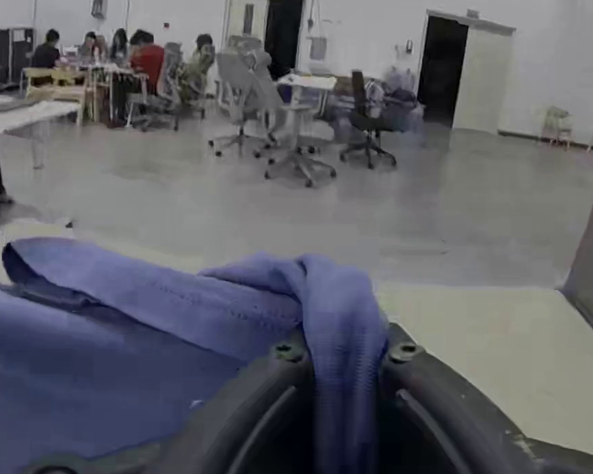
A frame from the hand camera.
the point at <350, 11> distance from viewpoint:
565 cm
the point at <436, 47> distance from viewpoint:
571 cm
the point at <372, 7> distance from viewpoint:
556 cm
the point at <581, 72> distance from viewpoint:
519 cm
the point at <414, 20> distance from viewpoint:
551 cm
the point at <420, 9> distance from viewpoint:
540 cm
